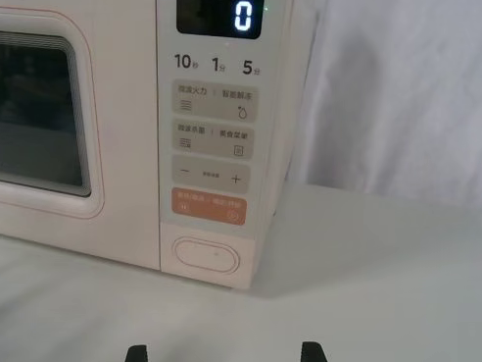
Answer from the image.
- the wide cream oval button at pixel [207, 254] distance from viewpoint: 31.9 cm.
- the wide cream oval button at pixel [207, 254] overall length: 5.7 cm.
